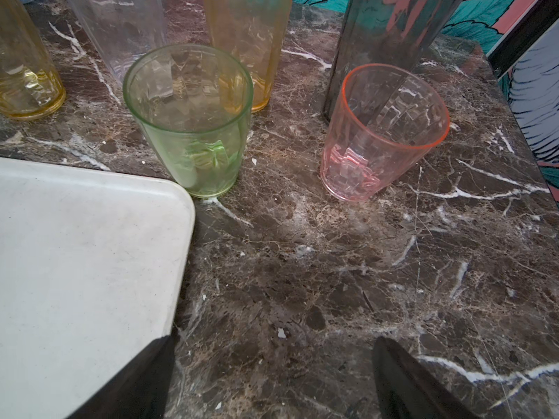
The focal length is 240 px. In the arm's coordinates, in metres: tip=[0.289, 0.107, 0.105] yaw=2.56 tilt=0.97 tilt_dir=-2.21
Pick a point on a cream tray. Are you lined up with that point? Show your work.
Cream tray: at (48, 254)
Going straight down, the gripper lands at: (257, 352)
Offset right in the picture ~ -0.165 m
Offset up in the picture ~ 0.064 m
Picture right, in the arm's axes = (cos(yaw), sin(yaw)) = (cos(2.56), sin(2.56)) = (-0.836, 0.549)
Picture up, in the arm's axes = (-sin(yaw), cos(yaw)) = (-0.549, -0.836)
Move = offset right * picture right + offset up * picture up = -0.165 * (-0.836, 0.549) + 0.064 * (-0.549, -0.836) = (0.103, -0.144) m
New position = tip + move = (0.289, 0.107) + (0.103, -0.144) = (0.392, -0.037) m
Length of the move = sqrt(0.103**2 + (-0.144)**2) = 0.177 m
Lined up (within 0.02 m)? 0.177 >= 0.02, so no
